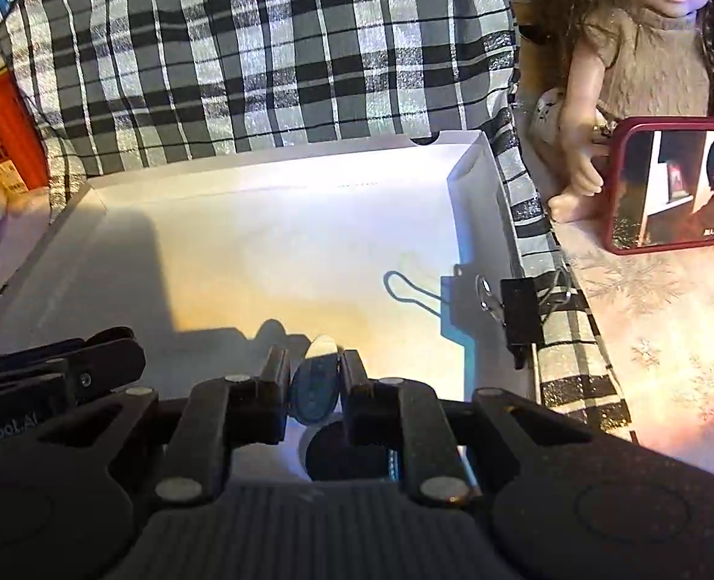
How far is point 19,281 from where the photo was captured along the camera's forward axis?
24.3 cm

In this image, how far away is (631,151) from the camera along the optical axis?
0.191 m

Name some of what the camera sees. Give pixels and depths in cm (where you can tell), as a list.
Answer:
- black binder clip (520,313): 17.4 cm
- red-framed phone (703,185)
- doll (655,26): 19.8 cm

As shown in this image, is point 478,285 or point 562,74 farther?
point 562,74

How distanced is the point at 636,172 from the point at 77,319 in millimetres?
338

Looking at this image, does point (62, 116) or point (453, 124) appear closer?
point (453, 124)

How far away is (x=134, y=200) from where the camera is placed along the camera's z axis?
314mm

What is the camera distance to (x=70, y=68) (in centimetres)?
27.2

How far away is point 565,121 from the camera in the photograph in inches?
9.65

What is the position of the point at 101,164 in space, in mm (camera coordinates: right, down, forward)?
(-205, -99, 315)

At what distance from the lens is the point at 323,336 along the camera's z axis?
0.728ft

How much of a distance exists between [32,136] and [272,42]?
29.1 cm

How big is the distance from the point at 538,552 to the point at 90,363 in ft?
0.498

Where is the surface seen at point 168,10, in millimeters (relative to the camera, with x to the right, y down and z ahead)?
(-130, -196, 256)

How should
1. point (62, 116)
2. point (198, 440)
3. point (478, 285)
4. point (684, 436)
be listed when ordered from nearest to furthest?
1. point (198, 440)
2. point (684, 436)
3. point (478, 285)
4. point (62, 116)

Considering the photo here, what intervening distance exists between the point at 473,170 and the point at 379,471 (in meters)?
0.179

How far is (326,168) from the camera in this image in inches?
11.11

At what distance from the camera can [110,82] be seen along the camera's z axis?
0.910ft
